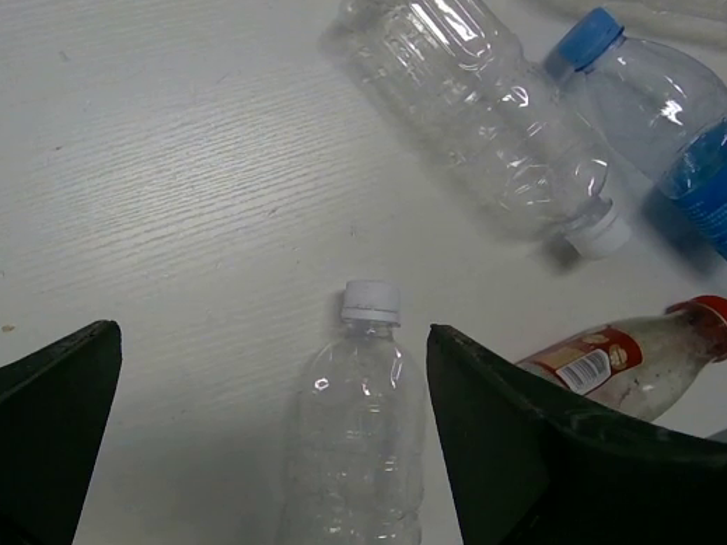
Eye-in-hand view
### Is the gap between the gripper fingertips and the red-capped bottle at pixel <635, 366> at most 0.4 meters, measured in a straight line? (Y/N)
Y

### The location of the large bottle at pixel <667, 114>: how do I move the red-capped bottle at pixel <635, 366> there, using the camera's left/right, up/down and forward/back?
0.033 meters to the right, 0.147 meters up, 0.021 meters forward

